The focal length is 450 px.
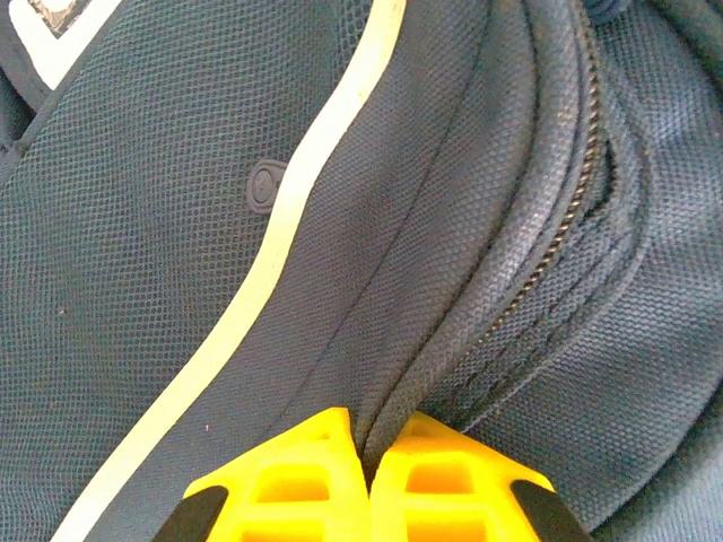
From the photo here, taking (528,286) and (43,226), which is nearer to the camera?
(528,286)

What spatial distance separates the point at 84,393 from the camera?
0.432ft

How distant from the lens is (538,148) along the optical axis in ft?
0.214

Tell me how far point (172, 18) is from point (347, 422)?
0.384ft

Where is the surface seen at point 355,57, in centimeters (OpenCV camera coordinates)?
(-0.2, -4.7, 9.8)

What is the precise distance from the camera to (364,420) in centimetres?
7.8

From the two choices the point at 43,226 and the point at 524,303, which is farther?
the point at 43,226

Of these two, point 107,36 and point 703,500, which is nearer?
point 703,500

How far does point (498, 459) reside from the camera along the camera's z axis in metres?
0.069

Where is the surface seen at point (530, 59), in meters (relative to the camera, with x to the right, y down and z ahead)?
(0.026, -0.032, 0.067)

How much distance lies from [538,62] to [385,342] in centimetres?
5.0

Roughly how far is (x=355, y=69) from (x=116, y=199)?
0.080 metres

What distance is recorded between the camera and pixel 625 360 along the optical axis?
0.260ft

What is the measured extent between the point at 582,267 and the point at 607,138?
0.021 m

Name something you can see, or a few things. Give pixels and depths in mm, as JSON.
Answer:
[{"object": "student bag", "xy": [170, 225], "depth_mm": 122}]

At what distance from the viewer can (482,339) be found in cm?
7.5

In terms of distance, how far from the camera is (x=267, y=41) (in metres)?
0.114

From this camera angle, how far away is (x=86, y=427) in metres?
0.131
